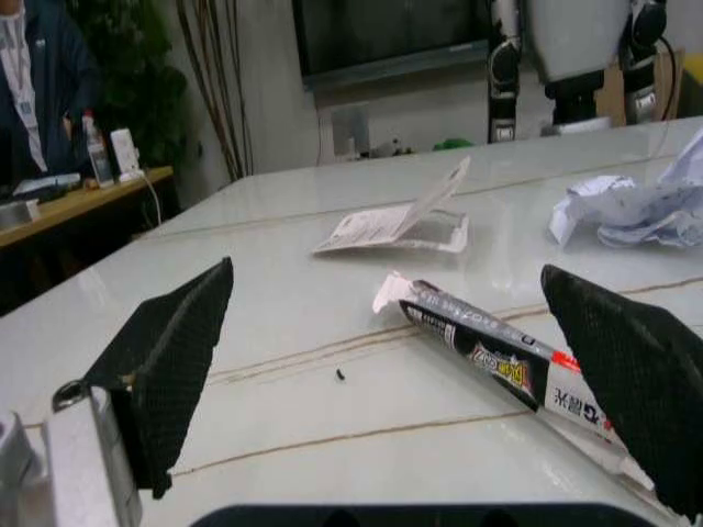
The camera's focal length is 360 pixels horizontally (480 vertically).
As for the printed tube wrapper @ (495, 356) and the surface at (112, 82), the farther away is the surface at (112, 82).
The distance from the camera to the surface at (194, 31) is 2.25 m.
Between the surface at (237, 102) and the surface at (60, 34), the one that comes first in depth is the surface at (60, 34).
The surface at (667, 369) is at a depth of 0.07 m.
In this photo, of the surface at (200, 437) and the surface at (178, 93), the more distant one is the surface at (178, 93).
